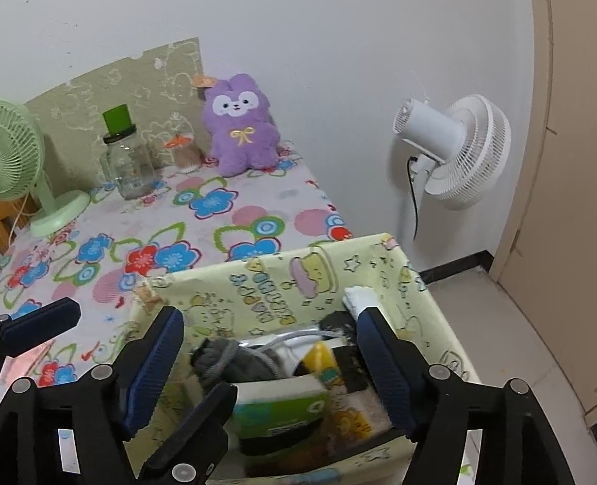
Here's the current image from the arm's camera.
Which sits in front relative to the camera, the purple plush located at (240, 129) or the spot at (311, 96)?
purple plush located at (240, 129)
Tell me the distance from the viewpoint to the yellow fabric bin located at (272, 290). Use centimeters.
22.7
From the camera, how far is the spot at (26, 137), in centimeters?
34.1
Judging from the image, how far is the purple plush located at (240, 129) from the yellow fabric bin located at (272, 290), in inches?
15.9
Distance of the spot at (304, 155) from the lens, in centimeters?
73.4
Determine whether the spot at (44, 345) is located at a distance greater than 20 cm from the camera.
Yes
